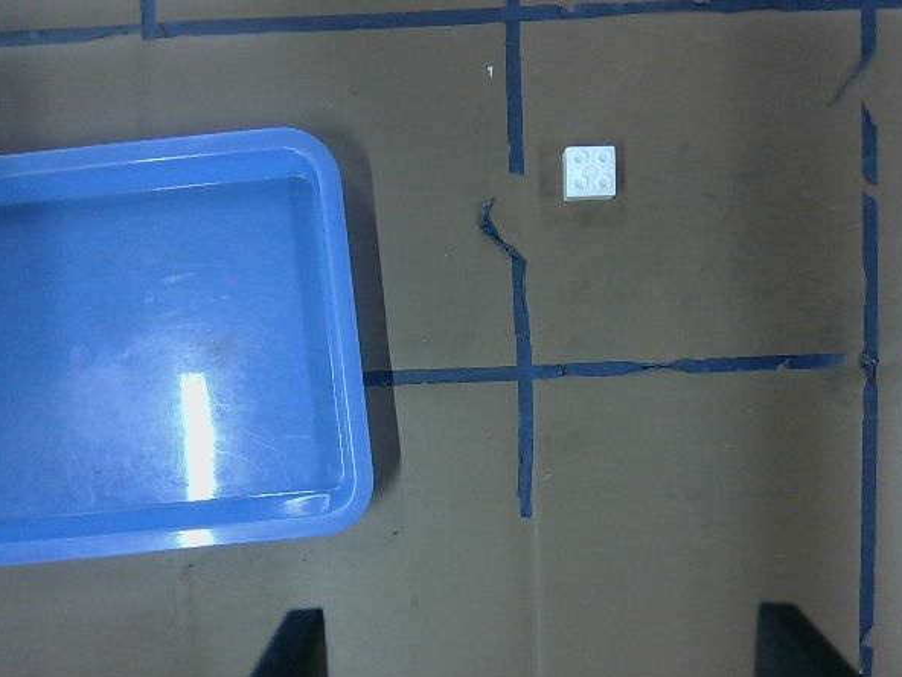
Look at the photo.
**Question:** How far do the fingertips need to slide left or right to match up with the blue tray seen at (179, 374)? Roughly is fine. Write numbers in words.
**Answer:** left: two hundred twenty-three millimetres

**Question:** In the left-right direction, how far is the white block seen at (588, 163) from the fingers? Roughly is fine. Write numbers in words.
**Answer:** right: fifty-four millimetres

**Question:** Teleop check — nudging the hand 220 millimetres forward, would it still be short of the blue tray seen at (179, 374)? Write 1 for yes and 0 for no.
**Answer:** 1

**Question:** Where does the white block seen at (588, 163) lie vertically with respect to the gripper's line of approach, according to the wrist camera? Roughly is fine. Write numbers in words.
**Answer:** up: one hundred fifty-four millimetres

